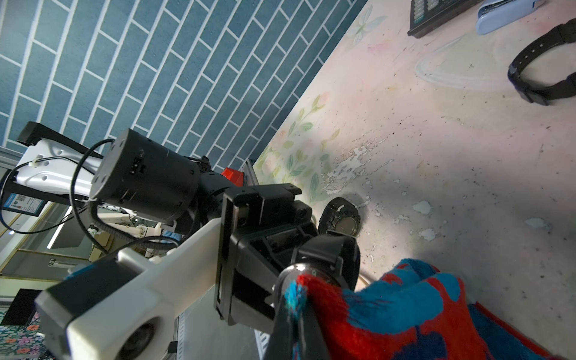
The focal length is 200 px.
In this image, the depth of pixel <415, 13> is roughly 14.9 inches.
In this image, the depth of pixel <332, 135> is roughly 18.3 inches.
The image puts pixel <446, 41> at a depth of 13.5 inches.
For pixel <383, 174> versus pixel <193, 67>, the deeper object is pixel <193, 67>.
